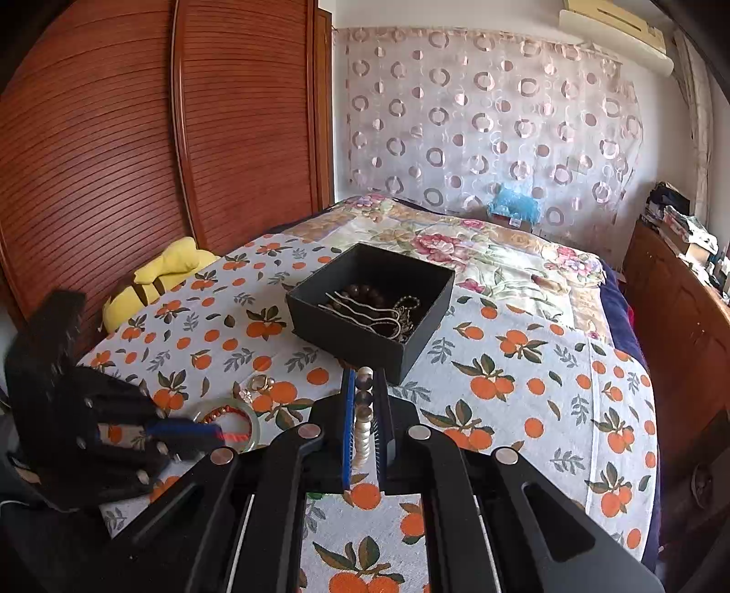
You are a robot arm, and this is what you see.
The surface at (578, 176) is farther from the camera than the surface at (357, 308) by 103.0 centimeters.
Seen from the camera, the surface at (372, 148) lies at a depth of 200.5 centimeters.
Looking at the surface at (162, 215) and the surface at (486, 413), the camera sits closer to the surface at (486, 413).
